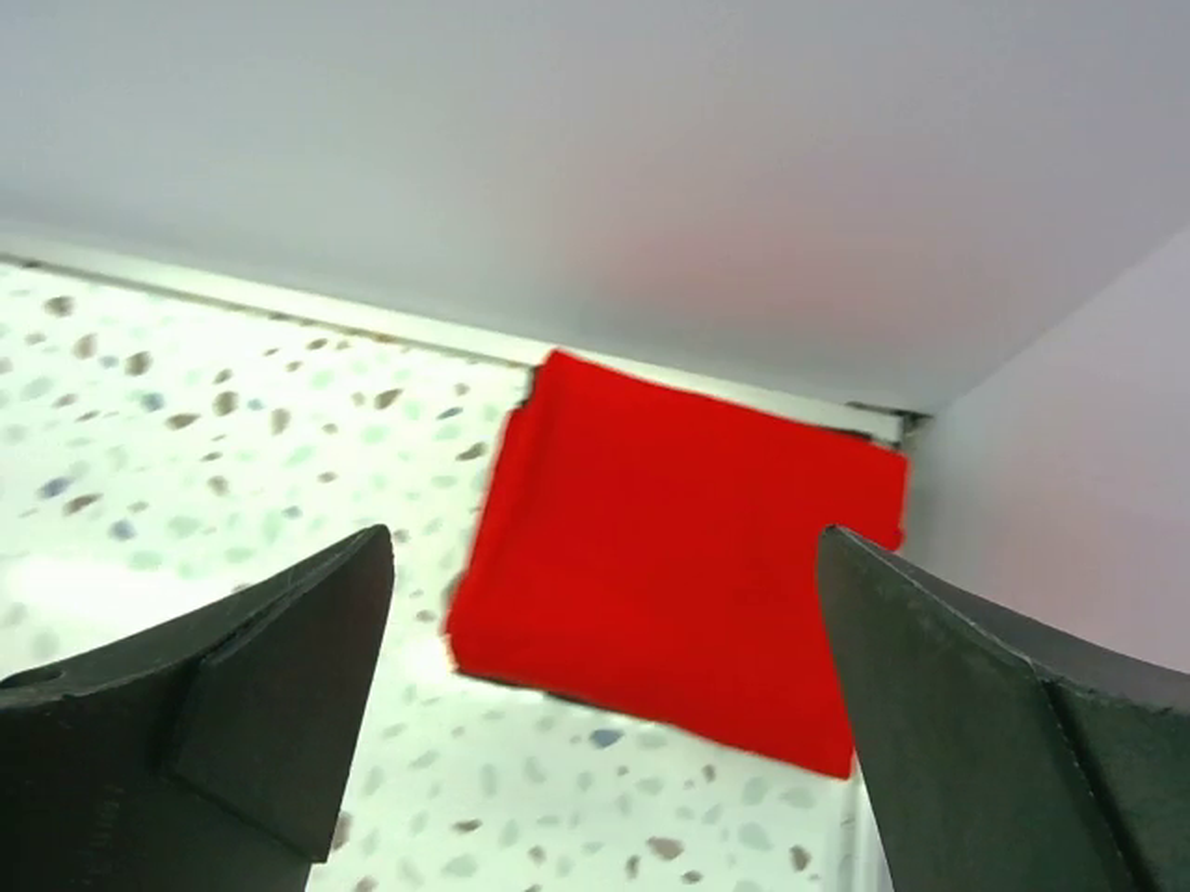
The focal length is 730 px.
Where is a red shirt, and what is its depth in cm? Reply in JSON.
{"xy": [679, 556], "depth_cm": 47.1}
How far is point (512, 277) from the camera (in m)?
0.476
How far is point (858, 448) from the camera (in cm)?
51.1
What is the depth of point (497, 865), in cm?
43.1
